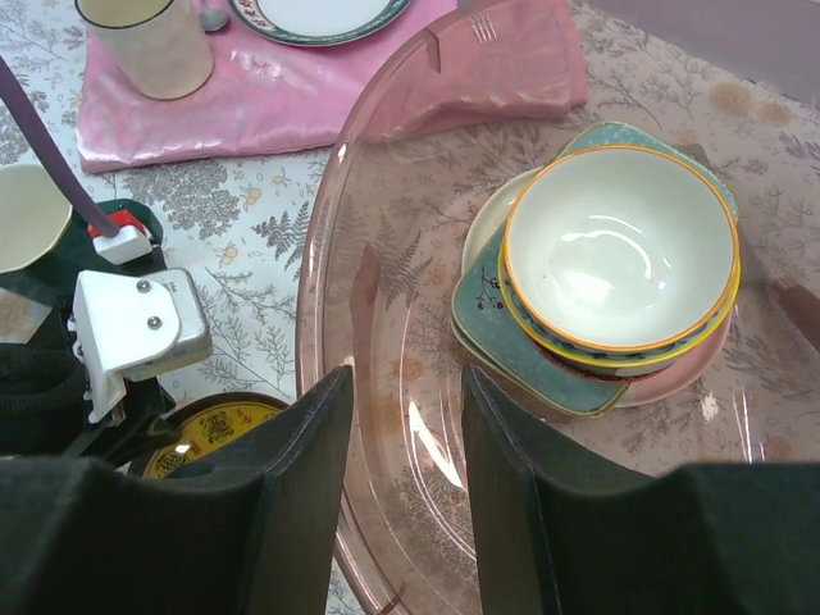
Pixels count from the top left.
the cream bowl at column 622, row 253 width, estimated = 11.3 cm
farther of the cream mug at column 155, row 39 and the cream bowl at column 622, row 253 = the cream mug
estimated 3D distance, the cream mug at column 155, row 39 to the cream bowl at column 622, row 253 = 41.4 cm
